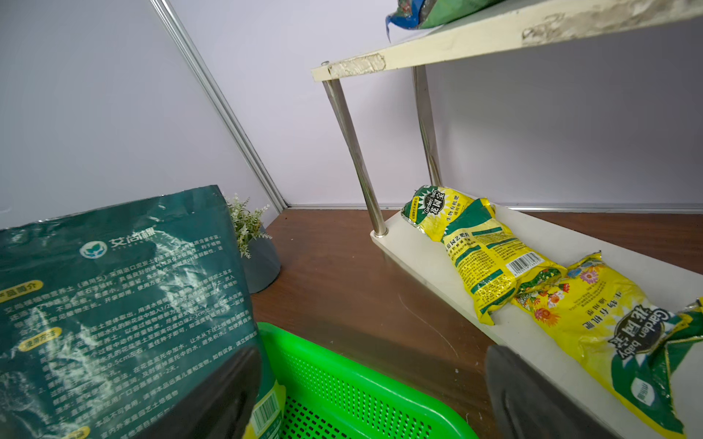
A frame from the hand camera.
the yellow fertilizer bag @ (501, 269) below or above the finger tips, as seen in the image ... Above.
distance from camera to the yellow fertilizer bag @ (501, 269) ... 30.0 centimetres.
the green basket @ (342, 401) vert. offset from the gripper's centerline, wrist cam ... 23.9 centimetres down.
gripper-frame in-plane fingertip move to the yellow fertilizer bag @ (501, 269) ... 17.3 centimetres right / 9.5 centimetres down.
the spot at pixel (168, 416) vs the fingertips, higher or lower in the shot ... Lower.
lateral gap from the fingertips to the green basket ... 2.0 centimetres left.
